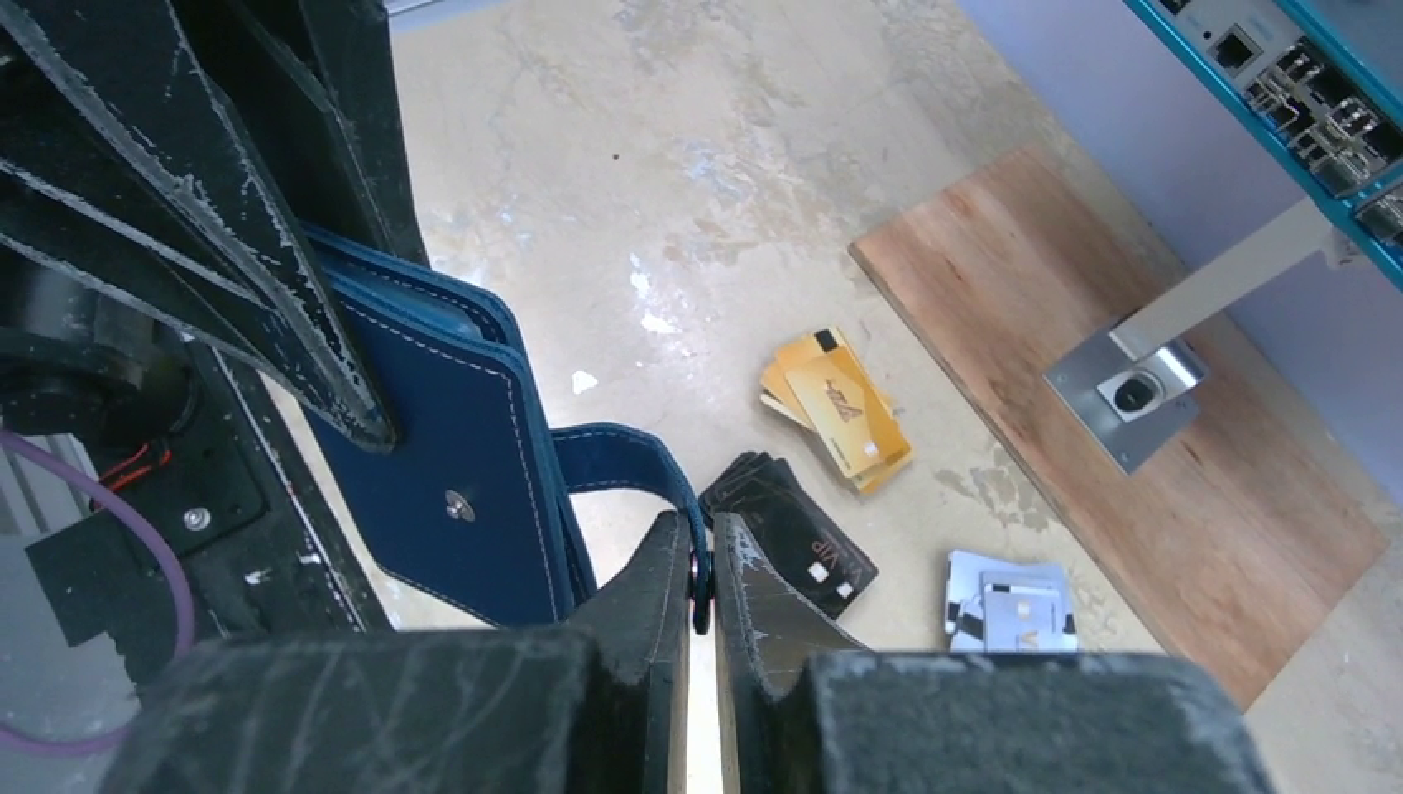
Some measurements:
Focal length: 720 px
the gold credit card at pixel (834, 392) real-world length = 92 mm
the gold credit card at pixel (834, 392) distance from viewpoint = 509 mm
